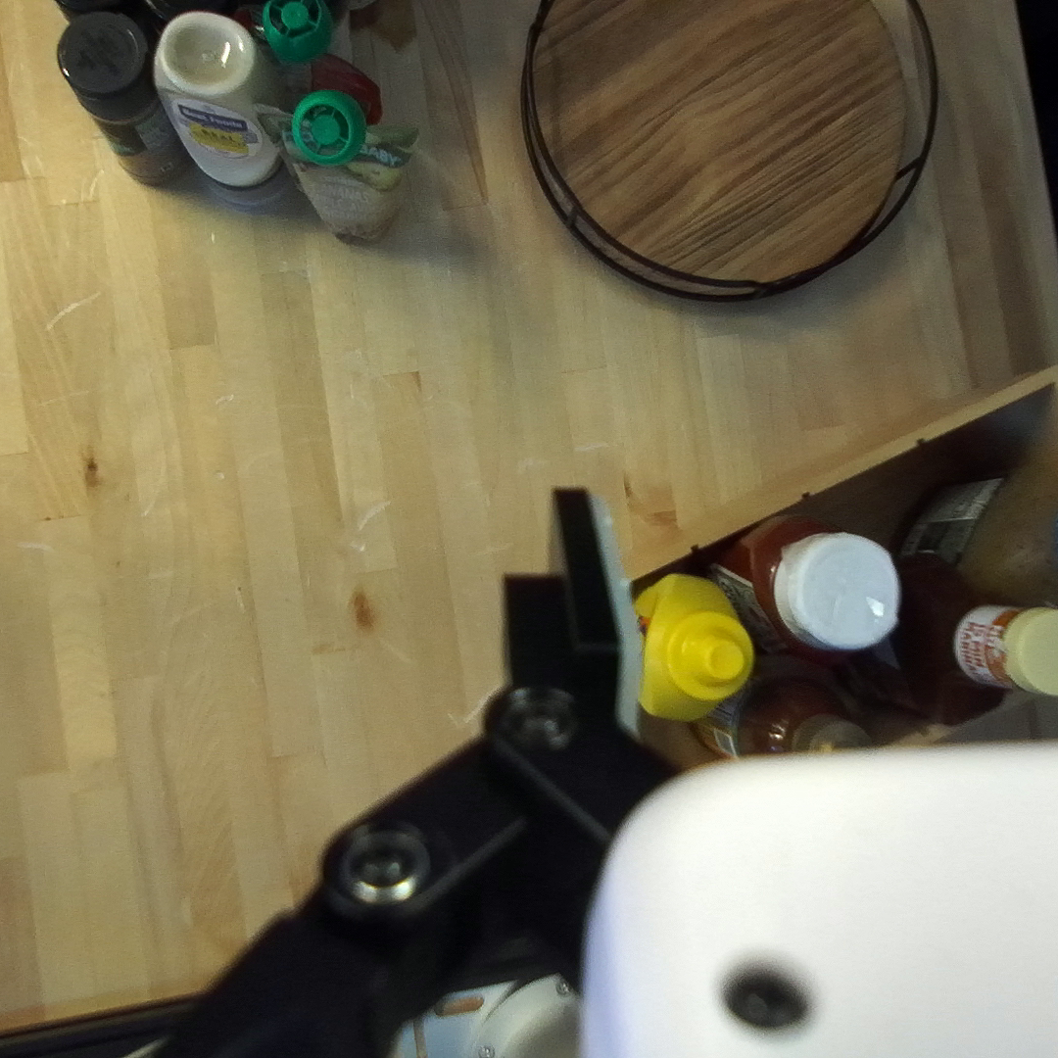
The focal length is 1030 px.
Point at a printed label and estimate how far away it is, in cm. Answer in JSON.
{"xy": [983, 626], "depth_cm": 44.5}
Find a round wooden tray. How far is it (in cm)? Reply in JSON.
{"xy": [715, 112], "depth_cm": 60.4}
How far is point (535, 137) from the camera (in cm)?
58.0
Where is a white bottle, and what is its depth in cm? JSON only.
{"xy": [213, 68], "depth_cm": 47.4}
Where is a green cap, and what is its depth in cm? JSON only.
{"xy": [330, 119], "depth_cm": 45.5}
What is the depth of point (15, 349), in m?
0.587
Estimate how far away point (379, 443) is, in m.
0.601
